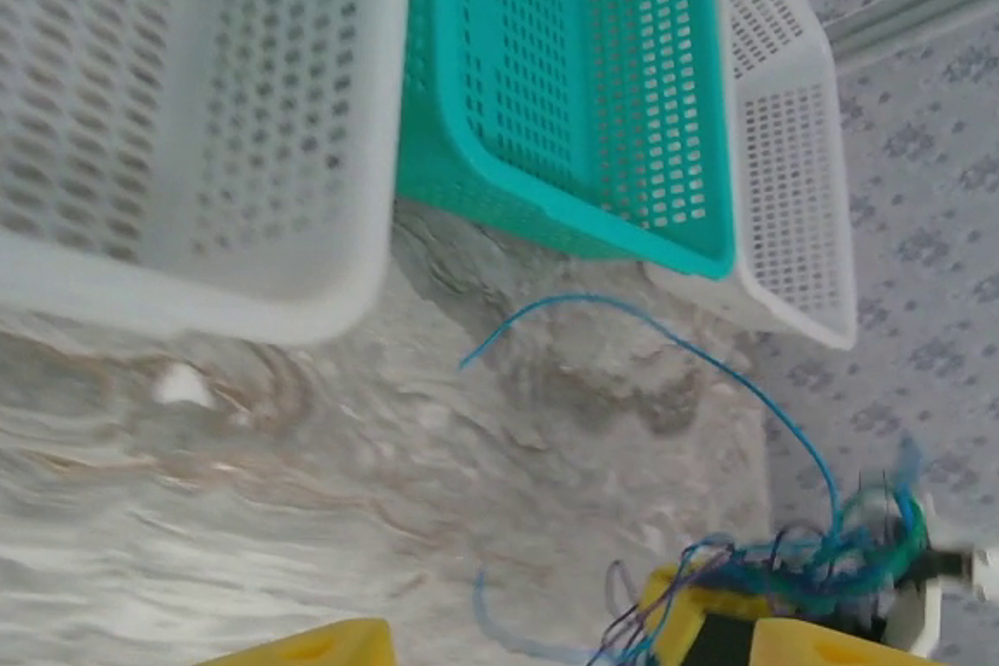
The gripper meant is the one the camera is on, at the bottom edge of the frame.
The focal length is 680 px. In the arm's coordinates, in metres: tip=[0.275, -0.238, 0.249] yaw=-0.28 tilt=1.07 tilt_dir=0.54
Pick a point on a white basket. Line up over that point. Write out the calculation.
White basket: at (197, 132)
Spot straight below the gripper: (58, 605)
Error right in the image ≈ 0.010 m
Error up in the image ≈ 0.180 m
Image right, in the arm's axes = (cos(yaw), sin(yaw)) = (cos(-0.28), sin(-0.28)) = (0.961, -0.276)
Image up, in the arm's axes = (-sin(yaw), cos(yaw)) = (0.276, 0.961)
Move = error right * image right + error up * image up = 0.010 * (0.961, -0.276) + 0.180 * (0.276, 0.961) = (0.059, 0.170) m
New position = tip + move = (0.275, -0.238) + (0.059, 0.170) = (0.334, -0.068) m
Distance to move = sqrt(0.059^2 + 0.170^2) = 0.180 m
Lined up to begin with (within 0.02 m)? 0.180 >= 0.02, so no
